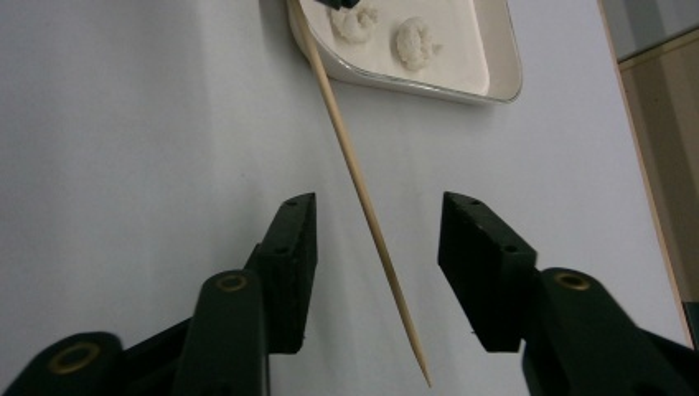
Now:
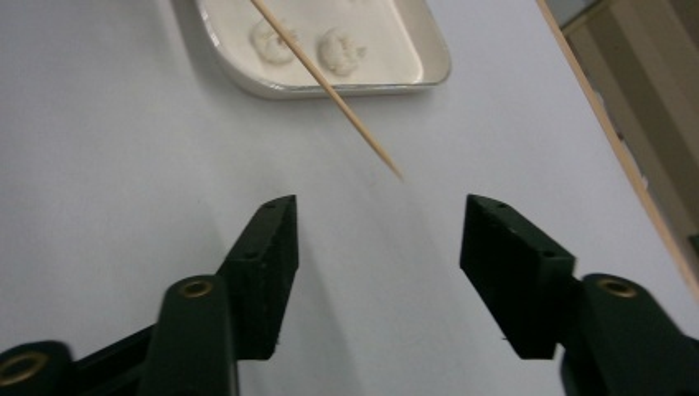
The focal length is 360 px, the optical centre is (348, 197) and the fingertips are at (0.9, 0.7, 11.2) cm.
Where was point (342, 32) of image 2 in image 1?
[423, 24]
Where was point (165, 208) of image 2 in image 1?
[208, 177]
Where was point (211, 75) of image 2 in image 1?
[280, 38]
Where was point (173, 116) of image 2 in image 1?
[233, 75]
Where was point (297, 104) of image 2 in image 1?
[361, 91]
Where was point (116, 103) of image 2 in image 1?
[175, 47]
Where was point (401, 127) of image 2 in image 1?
[457, 138]
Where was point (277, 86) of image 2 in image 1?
[351, 67]
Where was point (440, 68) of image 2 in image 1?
[510, 86]
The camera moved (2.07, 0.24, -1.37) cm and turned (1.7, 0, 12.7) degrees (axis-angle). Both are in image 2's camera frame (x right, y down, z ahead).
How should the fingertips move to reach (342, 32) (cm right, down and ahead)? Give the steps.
Same point in image 1: (423, 24)
Lens distortion: small
With the camera's turn undone = (423, 24) rotated by (-1.7, 0, -12.7) degrees = (384, 25)
Shift in x = 384 − 342 = 42 px
Pixels from centre = 384 − 348 = 36 px
Depth = (focal length × move right − pixels from centre × move ahead) ÷ shift = (360 × 2.07 − 36 × (-1.37)) ÷ 42 = (745.2 − (-49.32)) ÷ 42 = 794.52 ÷ 42 = 18.9 cm
Right of the camera = (x − centre x) × depth ÷ focal length = (342 − 348) × 18.9 ÷ 360 = -0.3 cm
Down from the camera = (y − centre y) × depth ÷ focal length = (32 − 197) × 18.9 ÷ 360 = -8.7 cm
From the fingertips = (right, down, depth) − fingertips = (-0.3, -8.7, 18.9) − (0.9, 0.7, 11.2) = (-1.2, -9.4, 7.7) cm
If I closed now, would that point be between the fingertips? no
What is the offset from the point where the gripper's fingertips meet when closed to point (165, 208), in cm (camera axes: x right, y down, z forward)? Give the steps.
Same point in image 1: (208, 177)
Lens distortion: small
With the camera's turn undone = (208, 177) rotated by (-1.7, 0, -12.7) degrees = (208, 219)
Shift in x = 208 − 165 = 43 px
Pixels from centre = 208 − 348 = -140 px
Depth = (focal length × move right − pixels from centre × move ahead) ÷ shift = (360 × 2.07 − (-140) × (-1.37)) ÷ 43 = (745.2 − 191.8) ÷ 43 = 553.4 ÷ 43 = 12.9 cm
Right of the camera = (x − centre x) × depth ÷ focal length = (165 − 348) × 12.9 ÷ 360 = -6.6 cm
Down from the camera = (y − centre y) × depth ÷ focal length = (208 − 197) × 12.9 ÷ 360 = 0.4 cm
From the fingertips = (right, down, depth) − fingertips = (-6.6, 0.4, 12.9) − (0.9, 0.7, 11.2) = (-7.5, -0.3, 1.7) cm
If I closed now, would that point be between the fingertips? no
